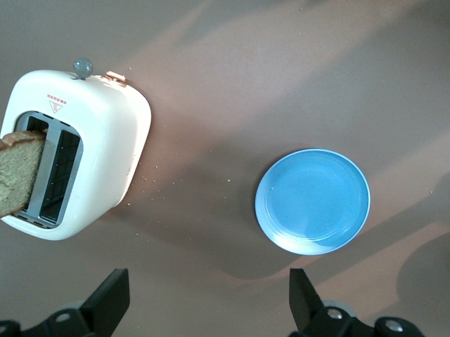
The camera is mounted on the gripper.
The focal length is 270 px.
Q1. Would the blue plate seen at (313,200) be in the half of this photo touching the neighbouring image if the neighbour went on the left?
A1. no

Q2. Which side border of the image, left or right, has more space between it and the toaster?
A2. right

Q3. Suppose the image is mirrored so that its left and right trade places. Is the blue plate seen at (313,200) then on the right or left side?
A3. left

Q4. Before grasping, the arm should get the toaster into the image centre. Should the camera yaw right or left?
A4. left

